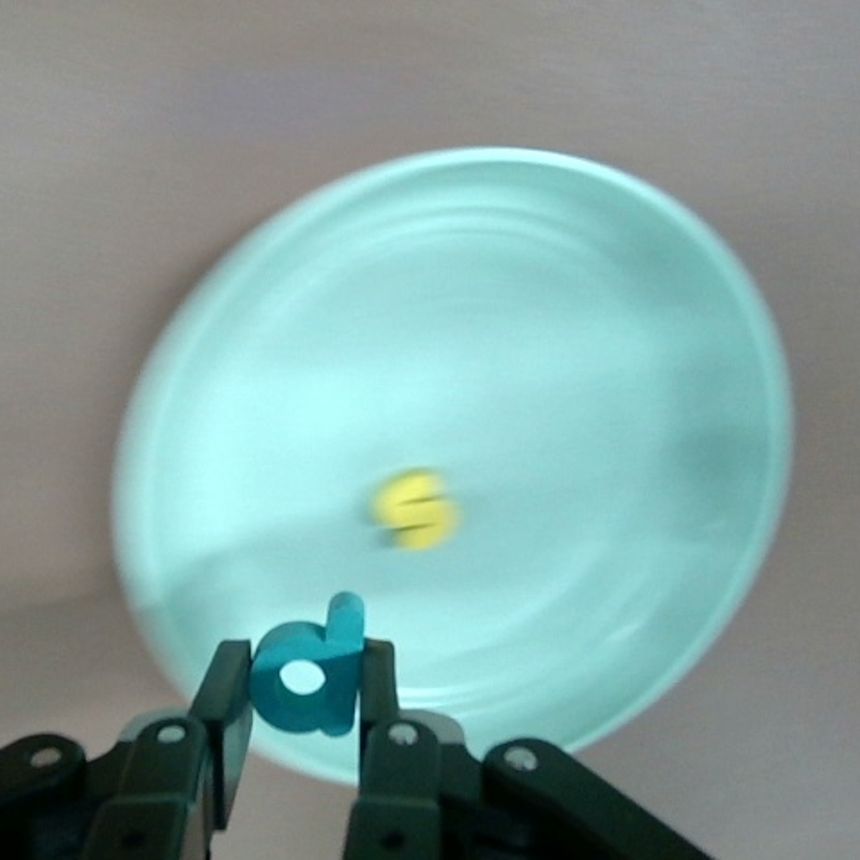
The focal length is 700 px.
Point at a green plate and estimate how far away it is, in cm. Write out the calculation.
Pixel: (475, 395)
Opposite edges: (141, 376), (780, 507)
Size in pixels = sqrt((780 - 141)^2 + (507 - 376)^2) = 652 px
Actual size ≈ 20.1 cm
Depth = focal length * actual size / size in pixels = 700 * 20.1 / 652 = 21.6 cm
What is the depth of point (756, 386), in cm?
21.0
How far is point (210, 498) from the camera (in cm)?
20.5
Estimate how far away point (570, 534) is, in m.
0.24
